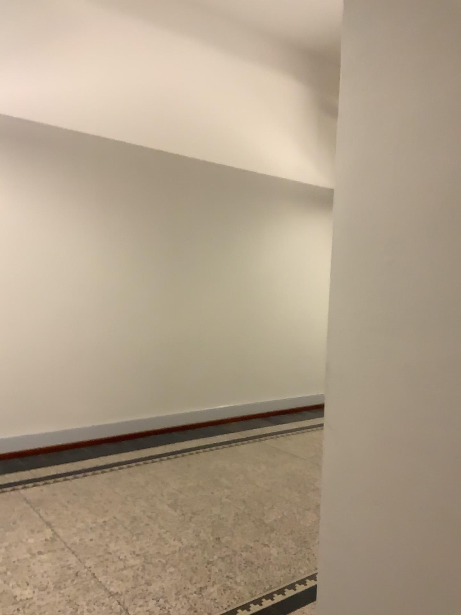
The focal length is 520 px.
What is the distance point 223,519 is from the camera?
3.46 m

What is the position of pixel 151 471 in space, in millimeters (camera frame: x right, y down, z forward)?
(-649, 1408, 4277)

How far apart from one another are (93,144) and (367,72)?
3.69 metres

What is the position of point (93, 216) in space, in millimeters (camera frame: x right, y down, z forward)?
(-1313, -816, 4988)

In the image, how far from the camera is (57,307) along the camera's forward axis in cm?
478

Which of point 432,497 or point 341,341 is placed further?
point 341,341

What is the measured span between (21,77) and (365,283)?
13.1 ft

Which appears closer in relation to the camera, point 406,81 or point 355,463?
point 406,81

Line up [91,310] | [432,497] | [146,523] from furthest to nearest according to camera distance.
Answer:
[91,310], [146,523], [432,497]

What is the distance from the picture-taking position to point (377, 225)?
1.77 metres

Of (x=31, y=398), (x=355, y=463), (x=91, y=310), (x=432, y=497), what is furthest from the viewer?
(x=91, y=310)

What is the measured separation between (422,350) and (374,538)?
0.67 meters

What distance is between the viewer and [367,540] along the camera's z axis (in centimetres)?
176

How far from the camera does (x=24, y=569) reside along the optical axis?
2777 mm

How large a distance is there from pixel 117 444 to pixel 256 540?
214cm

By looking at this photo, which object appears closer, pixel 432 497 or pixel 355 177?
pixel 432 497

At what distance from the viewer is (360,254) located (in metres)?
1.82

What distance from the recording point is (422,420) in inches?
63.1

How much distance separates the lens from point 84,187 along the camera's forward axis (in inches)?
194

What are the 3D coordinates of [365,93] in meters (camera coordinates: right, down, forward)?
(0.48, -0.73, 1.82)

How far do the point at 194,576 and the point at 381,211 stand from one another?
2.18 metres

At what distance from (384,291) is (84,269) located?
3721 mm

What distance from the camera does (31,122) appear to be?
4.57m
